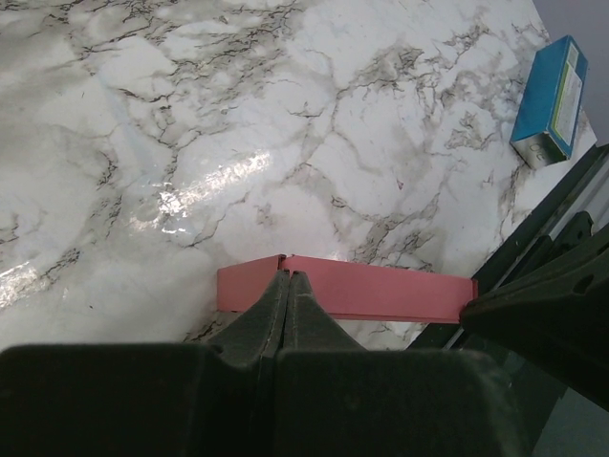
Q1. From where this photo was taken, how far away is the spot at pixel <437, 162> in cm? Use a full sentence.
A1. The distance between the lens and the spot at pixel <437, 162> is 35 cm.

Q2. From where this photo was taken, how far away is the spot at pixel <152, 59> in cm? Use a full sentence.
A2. The distance between the lens and the spot at pixel <152, 59> is 23 cm.

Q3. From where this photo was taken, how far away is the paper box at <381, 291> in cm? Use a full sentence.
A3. The distance between the lens and the paper box at <381, 291> is 18 cm.

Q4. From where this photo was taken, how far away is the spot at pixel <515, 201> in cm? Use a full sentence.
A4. The distance between the lens and the spot at pixel <515, 201> is 40 cm.

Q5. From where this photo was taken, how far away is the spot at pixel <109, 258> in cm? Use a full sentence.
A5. The distance between the lens and the spot at pixel <109, 258> is 20 cm.

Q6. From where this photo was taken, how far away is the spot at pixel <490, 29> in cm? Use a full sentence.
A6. The distance between the lens and the spot at pixel <490, 29> is 45 cm.

